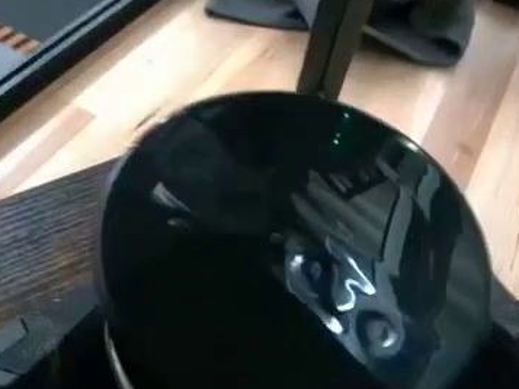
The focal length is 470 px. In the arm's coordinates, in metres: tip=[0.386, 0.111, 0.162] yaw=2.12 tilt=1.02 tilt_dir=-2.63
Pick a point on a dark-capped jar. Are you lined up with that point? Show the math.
Dark-capped jar: pixel (294, 266)
Spot straight below the gripper: (260, 279)
Error right in the picture: about 0.001 m
Error up in the picture: about -0.015 m (as if seen from straight overhead; perspective puts the point's pixel above the landing spot)
Picture right, in the arm's axes = (cos(yaw), sin(yaw)) = (cos(2.12), sin(2.12)) = (-0.522, 0.853)
Picture up, in the arm's axes = (-sin(yaw), cos(yaw)) = (-0.853, -0.522)
Move = error right * picture right + error up * picture up = 0.001 * (-0.522, 0.853) + (-0.015) * (-0.853, -0.522) = (0.012, 0.009) m
New position = tip + move = (0.386, 0.111) + (0.012, 0.009) = (0.398, 0.120) m
Length of the move = sqrt(0.012^2 + 0.009^2) = 0.015 m
Lined up (within 0.02 m)? 0.015 < 0.02, so yes
